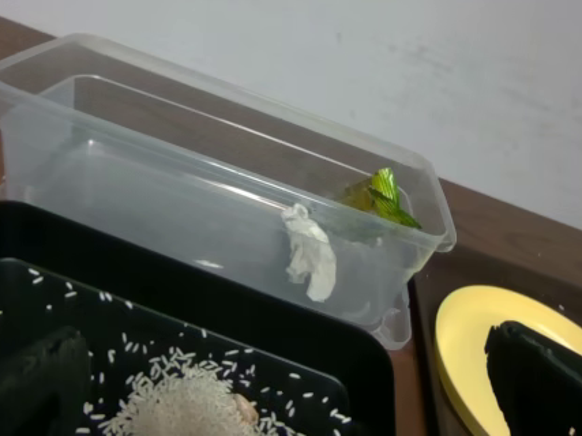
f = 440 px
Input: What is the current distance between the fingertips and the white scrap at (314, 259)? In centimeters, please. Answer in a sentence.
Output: Distance from the claw tips to the white scrap at (314, 259) is estimated at 20.2 cm.
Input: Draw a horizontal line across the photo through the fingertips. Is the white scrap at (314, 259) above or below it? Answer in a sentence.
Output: In the photo, the white scrap at (314, 259) is above the fingertips.
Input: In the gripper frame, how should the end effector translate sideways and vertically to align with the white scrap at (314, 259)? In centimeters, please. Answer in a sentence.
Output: To center the white scrap at (314, 259) on the tool axis, the gripper moves 1.9 cm right and 9.9 cm down.
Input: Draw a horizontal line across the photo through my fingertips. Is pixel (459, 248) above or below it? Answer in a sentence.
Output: In the photo, pixel (459, 248) is above the fingertips.
